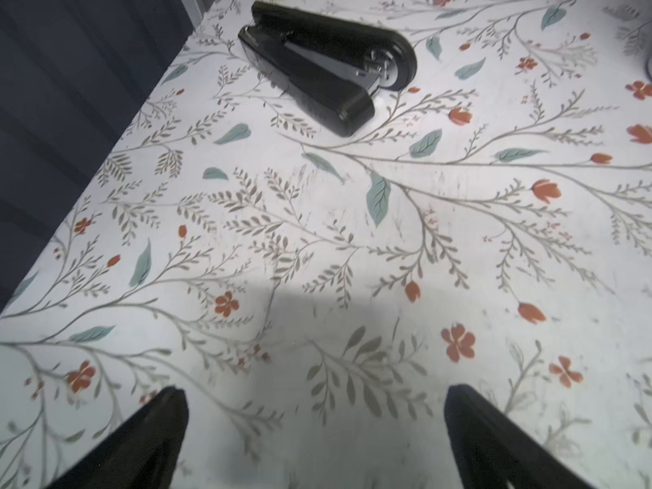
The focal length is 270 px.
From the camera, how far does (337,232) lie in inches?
6.90

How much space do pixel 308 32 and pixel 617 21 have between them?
0.245 m

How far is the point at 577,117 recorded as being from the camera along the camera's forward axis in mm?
193

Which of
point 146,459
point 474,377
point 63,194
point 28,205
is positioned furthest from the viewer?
point 63,194

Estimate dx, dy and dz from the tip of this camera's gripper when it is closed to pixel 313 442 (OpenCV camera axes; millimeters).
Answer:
(-2, 37, 34)

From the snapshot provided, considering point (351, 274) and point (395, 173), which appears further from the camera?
point (395, 173)

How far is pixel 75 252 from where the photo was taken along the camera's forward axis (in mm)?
191

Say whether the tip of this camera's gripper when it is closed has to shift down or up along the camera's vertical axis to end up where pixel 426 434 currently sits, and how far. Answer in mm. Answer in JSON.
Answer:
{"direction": "down", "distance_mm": 30}

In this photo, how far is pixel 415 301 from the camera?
152 millimetres

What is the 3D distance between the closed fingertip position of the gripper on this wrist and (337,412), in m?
0.047

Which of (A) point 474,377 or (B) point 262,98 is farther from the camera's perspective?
(B) point 262,98

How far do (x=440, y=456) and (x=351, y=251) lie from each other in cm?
10.0

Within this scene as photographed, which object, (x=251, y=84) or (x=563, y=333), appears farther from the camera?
(x=251, y=84)

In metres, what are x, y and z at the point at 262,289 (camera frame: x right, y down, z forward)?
(-0.039, 0.026, 0.164)

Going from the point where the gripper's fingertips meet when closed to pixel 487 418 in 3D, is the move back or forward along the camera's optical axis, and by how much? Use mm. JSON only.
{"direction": "back", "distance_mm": 17}

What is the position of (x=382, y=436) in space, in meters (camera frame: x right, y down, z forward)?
(0.025, 0.082, 0.128)

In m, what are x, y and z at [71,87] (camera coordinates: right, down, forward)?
(-0.239, -0.137, 0.243)

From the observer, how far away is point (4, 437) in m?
0.142

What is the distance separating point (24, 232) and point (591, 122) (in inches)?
17.44

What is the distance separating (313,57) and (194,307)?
199 millimetres

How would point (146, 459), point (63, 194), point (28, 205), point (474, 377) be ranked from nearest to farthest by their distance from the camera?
point (146, 459) → point (474, 377) → point (28, 205) → point (63, 194)

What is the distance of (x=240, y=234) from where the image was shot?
18.2cm

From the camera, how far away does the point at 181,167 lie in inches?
8.43

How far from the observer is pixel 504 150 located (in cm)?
18.8

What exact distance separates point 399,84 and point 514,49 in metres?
0.104

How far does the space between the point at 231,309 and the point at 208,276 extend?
0.090 feet

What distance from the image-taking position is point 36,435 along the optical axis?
0.141 metres
